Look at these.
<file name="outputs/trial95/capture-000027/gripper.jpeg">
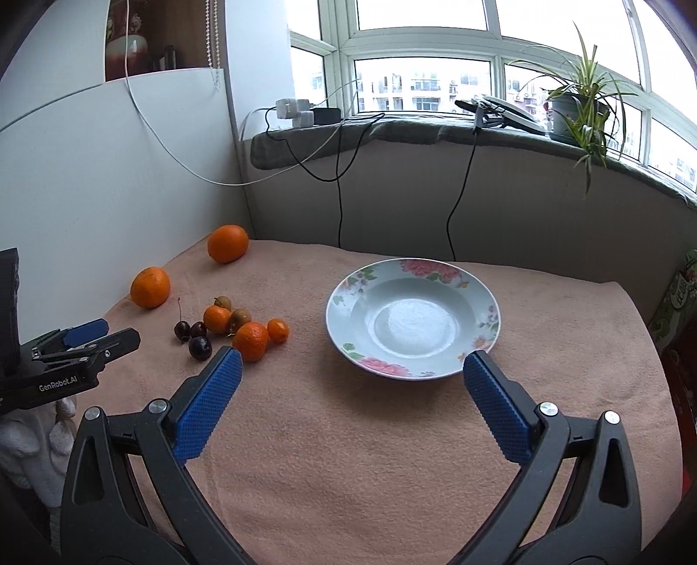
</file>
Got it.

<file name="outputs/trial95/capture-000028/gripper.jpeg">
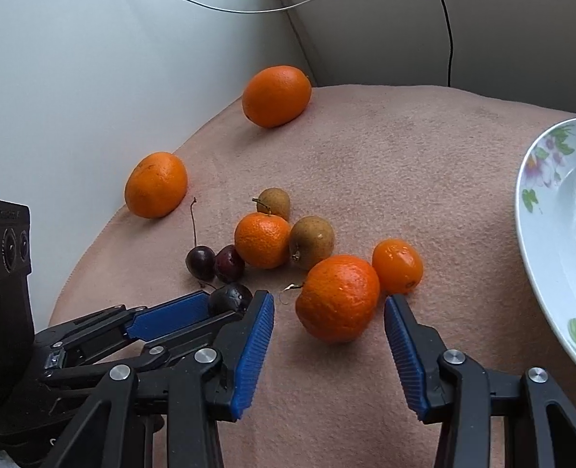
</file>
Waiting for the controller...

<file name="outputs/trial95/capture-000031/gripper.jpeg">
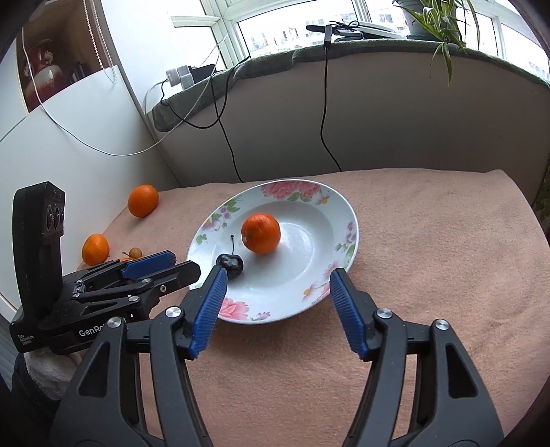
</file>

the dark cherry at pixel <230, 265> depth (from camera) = 19.5 cm
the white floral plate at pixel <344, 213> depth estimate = 19.7 cm
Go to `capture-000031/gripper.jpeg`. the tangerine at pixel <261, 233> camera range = 20.4 cm
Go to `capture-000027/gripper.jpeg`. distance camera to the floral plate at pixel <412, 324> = 28.1 cm
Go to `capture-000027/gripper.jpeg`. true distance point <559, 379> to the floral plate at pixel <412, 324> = 17.5 cm
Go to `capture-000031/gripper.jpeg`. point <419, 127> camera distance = 31.4 cm
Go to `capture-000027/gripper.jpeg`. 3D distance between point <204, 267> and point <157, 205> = 15.8 cm
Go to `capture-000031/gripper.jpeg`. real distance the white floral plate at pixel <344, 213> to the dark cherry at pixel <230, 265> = 11.9 cm
